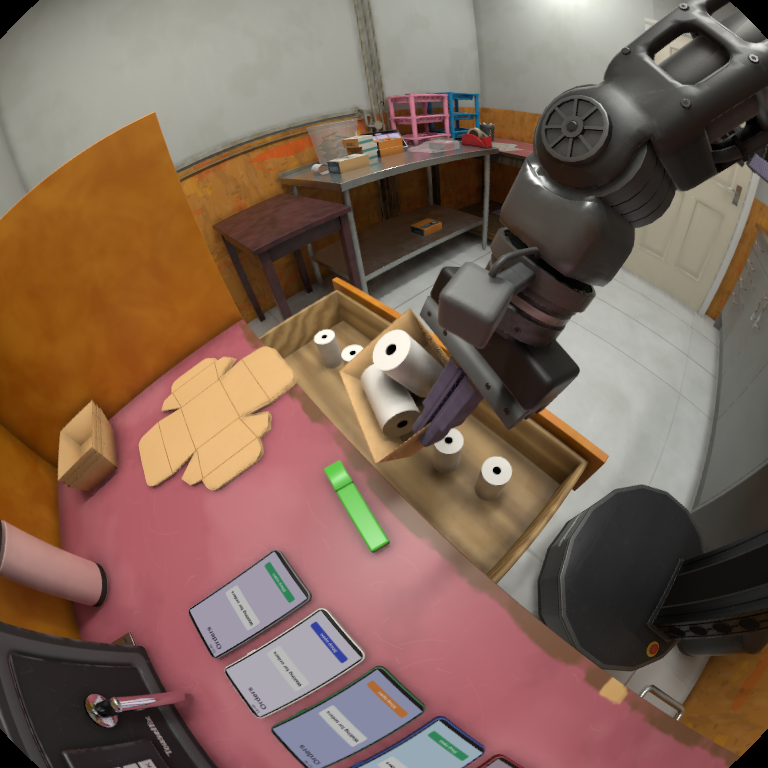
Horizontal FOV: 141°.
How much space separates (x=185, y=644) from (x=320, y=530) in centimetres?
25.3

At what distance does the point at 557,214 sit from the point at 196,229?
1.873 ft

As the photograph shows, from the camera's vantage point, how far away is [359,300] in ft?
2.21

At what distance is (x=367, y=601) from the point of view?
274 millimetres

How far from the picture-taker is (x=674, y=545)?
56.2 centimetres

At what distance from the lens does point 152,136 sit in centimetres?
28.5

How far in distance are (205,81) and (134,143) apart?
132.3cm

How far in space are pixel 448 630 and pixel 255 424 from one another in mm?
371

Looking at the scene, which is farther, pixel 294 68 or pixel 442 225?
pixel 442 225

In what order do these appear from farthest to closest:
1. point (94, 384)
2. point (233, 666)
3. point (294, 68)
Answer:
point (294, 68)
point (94, 384)
point (233, 666)

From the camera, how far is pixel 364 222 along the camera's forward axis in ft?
6.68

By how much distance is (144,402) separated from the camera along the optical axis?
19.83 inches

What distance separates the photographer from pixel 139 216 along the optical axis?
1.164ft

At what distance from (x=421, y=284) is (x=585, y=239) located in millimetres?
1887

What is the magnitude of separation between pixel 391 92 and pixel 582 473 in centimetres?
237.6

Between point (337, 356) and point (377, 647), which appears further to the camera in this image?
point (337, 356)

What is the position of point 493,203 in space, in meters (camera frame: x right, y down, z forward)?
(1.048, -1.728, 2.506)

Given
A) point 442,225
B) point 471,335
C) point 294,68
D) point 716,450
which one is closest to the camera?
point 471,335

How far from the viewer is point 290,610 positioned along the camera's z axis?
0.866ft

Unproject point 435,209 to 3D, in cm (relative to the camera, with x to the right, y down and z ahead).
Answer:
(40.1, -135.8, 213.8)

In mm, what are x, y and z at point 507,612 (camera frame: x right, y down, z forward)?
(129, 238, 245)

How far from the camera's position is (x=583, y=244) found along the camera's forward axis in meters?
0.11

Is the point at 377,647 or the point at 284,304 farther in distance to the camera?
the point at 284,304
